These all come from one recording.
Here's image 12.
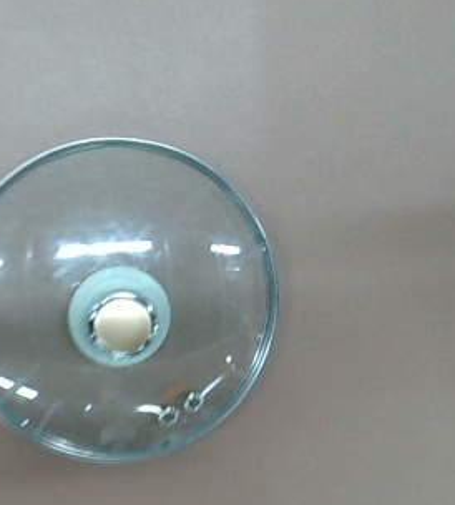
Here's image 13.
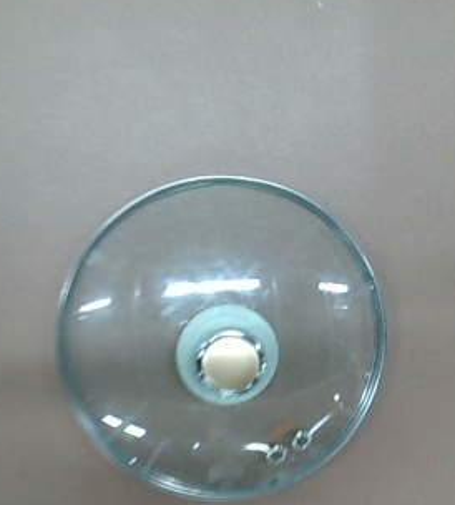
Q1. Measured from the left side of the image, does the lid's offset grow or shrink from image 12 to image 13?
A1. grow

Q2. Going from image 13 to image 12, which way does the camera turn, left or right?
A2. right

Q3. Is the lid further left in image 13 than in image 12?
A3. no

